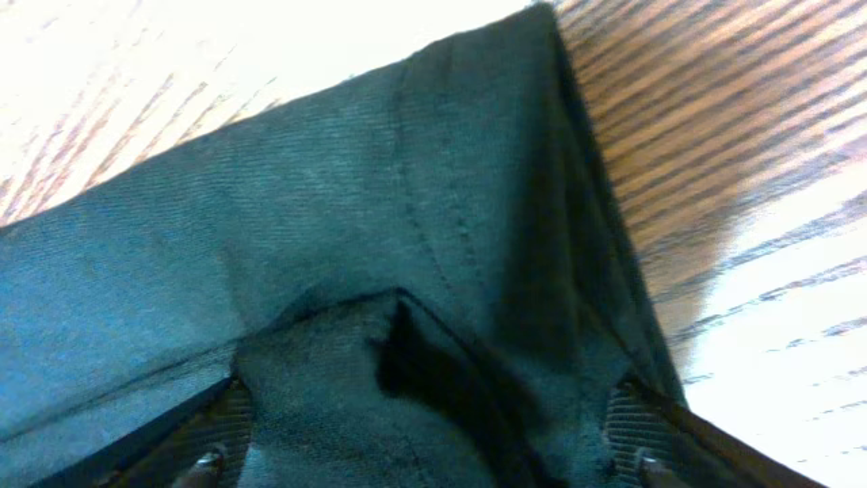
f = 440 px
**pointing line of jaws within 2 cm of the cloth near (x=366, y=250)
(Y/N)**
N

